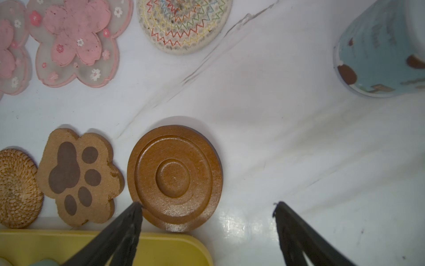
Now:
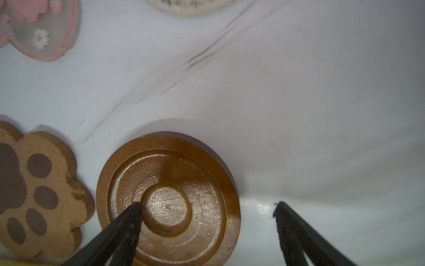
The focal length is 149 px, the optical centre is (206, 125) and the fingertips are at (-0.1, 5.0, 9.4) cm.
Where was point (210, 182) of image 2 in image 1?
[201, 154]
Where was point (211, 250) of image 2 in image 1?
[203, 204]
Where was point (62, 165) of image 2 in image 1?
[104, 152]
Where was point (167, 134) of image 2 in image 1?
[172, 125]
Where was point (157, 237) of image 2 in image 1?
[167, 198]
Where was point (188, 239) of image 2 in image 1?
[188, 198]
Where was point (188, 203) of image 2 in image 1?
[187, 172]
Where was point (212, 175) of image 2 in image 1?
[201, 149]
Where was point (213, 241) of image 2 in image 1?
[205, 197]
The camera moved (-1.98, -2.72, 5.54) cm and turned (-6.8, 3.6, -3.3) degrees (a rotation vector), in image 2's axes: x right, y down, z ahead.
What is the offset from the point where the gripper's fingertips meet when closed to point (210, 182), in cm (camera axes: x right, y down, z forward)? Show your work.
Same point in image 1: (201, 154)
Lens distortion: small
Corrected for the turn = (201, 154) rotated by (6.8, -3.6, 3.3) degrees = (191, 135)
Parallax in y = 135 - 182 = -47 px
Pixels from centre = 135 - 125 = 10 px
Depth = (focal length * move down - pixels from centre * move ahead) / parallax = (149 * (-2.72) - 10 * 5.54) / (-47) = (-405.28 - 55.4) / (-47) = -460.68 / (-47) = 9.8 cm
Right of the camera ≈ 0.3 cm
Down from the camera ≈ 3.5 cm
Offset = (right, down, depth) - fingertips = (0.3, 3.5, 9.8) - (-0.1, 5.0, 9.4) = (0.4, -1.5, 0.4) cm
Between the fingers? maybe
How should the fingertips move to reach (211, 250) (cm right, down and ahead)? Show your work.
Same point in image 1: (203, 204)
Lens distortion: small
Corrected for the turn = (203, 204) rotated by (6.8, -3.6, 3.3) degrees = (190, 182)
Parallax in y = 182 - 250 = -68 px
Pixels from centre = 182 - 125 = 57 px
Depth = (focal length * move down - pixels from centre * move ahead) / parallax = (149 * (-2.72) - 57 * 5.54) / (-68) = (-405.28 - 315.78) / (-68) = -721.06 / (-68) = 10.6 cm
Right of the camera ≈ 0.3 cm
Down from the camera ≈ 8.3 cm
Offset = (right, down, depth) - fingertips = (0.3, 8.3, 10.6) - (-0.1, 5.0, 9.4) = (0.4, 3.3, 1.2) cm
Between the fingers? no
